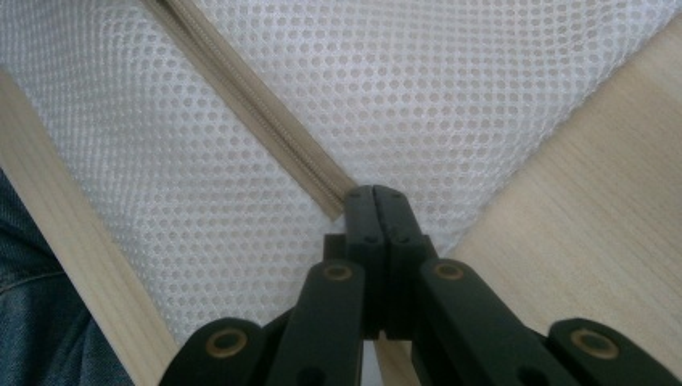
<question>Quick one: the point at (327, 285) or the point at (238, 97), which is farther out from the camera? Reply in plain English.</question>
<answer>Between the point at (238, 97) and the point at (327, 285), the greater distance from the camera belongs to the point at (238, 97).</answer>
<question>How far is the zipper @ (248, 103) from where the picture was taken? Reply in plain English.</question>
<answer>In this image, the depth of the zipper @ (248, 103) is roughly 12.0 centimeters.</answer>
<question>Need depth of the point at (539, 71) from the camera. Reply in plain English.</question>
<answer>The camera sees the point at (539, 71) at a depth of 11.1 centimeters.</answer>
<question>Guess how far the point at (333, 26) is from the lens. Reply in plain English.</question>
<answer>The point at (333, 26) appears at a camera distance of 12.2 centimeters.</answer>
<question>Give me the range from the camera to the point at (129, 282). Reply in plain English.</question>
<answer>The point at (129, 282) sits 12.1 centimeters from the camera.</answer>
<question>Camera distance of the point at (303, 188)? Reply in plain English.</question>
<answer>The point at (303, 188) lies at roughly 11.4 centimeters from the camera.</answer>
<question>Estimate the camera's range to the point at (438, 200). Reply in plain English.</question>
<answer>The range from the camera to the point at (438, 200) is 10.8 centimeters.</answer>
